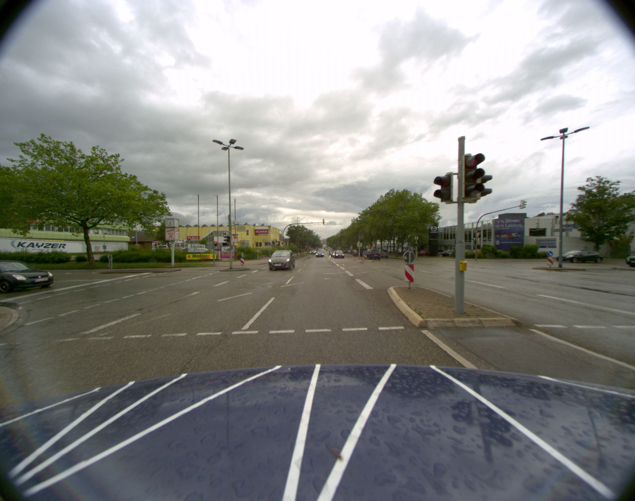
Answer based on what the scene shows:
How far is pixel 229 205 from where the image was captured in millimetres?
18042

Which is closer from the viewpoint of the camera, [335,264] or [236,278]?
[236,278]

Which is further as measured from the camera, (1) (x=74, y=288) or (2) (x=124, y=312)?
(1) (x=74, y=288)

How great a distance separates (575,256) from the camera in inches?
1013

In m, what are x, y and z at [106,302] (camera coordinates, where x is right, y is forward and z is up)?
(-8.02, 8.44, -1.89)

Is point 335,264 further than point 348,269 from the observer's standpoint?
Yes

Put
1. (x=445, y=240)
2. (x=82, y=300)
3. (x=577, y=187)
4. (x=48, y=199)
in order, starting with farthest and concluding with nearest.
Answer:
(x=445, y=240) > (x=577, y=187) > (x=48, y=199) > (x=82, y=300)

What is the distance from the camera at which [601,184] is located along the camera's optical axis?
2989cm

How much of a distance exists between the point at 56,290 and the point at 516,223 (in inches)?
2020

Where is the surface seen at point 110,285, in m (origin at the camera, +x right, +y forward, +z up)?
(-11.81, 12.65, -1.83)

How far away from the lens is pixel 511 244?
35.7 m

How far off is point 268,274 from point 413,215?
3190 centimetres

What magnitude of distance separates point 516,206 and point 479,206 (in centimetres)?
2735

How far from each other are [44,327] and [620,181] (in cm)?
5298

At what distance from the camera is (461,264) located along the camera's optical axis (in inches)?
176

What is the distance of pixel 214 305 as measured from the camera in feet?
23.7

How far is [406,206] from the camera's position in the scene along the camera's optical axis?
41773 millimetres

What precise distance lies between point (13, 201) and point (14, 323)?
809 inches

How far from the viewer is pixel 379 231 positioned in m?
42.1

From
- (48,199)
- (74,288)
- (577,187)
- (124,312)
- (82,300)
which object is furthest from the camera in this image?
(577,187)

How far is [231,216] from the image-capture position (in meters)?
18.3

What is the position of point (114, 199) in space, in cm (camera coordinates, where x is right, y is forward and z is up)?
(-1858, 2032, 483)

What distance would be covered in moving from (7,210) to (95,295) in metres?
19.7
